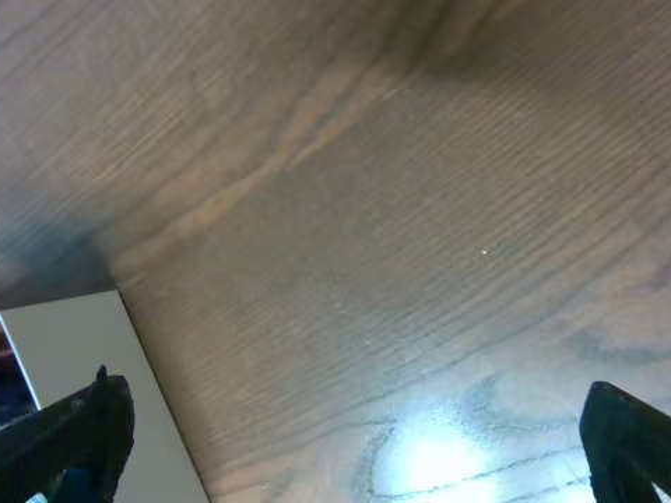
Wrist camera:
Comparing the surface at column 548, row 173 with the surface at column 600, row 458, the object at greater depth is the surface at column 548, row 173.
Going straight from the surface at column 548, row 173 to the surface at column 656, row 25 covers 9.5 cm.
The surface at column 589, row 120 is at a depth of 24.7 cm.
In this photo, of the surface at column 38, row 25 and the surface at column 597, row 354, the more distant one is the surface at column 38, row 25.
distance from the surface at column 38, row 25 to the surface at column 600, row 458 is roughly 46.5 cm
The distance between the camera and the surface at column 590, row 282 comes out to 25.2 cm.
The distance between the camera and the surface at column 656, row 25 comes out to 23.4 cm.
